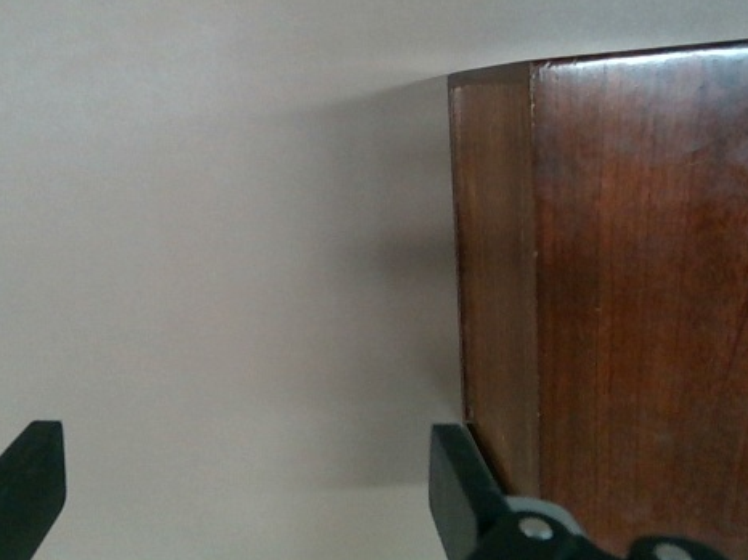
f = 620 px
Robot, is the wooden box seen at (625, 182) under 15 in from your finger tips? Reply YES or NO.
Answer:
YES
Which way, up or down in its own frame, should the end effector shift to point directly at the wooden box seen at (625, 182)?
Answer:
up
